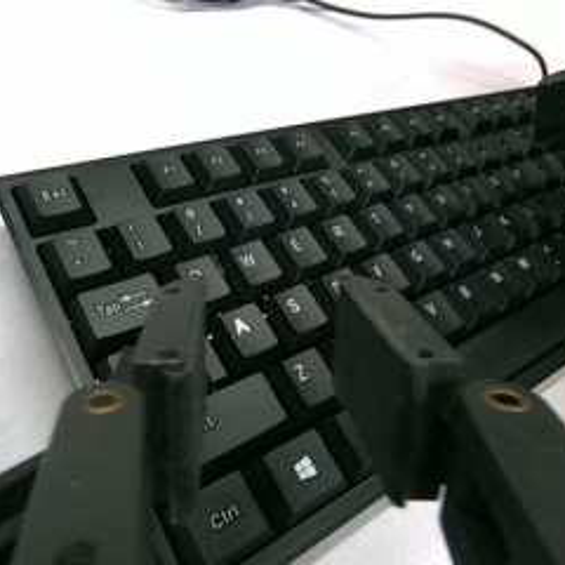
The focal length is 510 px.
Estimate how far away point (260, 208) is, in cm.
16.9
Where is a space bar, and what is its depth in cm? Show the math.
Location: (507, 347)
Edges: (516, 311), (543, 355)
Size in pixels = √((543 - 516)² + (355 - 311)²) = 52 px
Actual size ≈ 1.7 cm
Distance = focal length × actual size / size in pixels = 510 × 1.7 / 52 = 16.7 cm
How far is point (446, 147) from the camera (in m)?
0.226
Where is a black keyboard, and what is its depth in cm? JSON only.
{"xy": [420, 198], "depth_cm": 20.0}
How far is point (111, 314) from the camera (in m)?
0.133
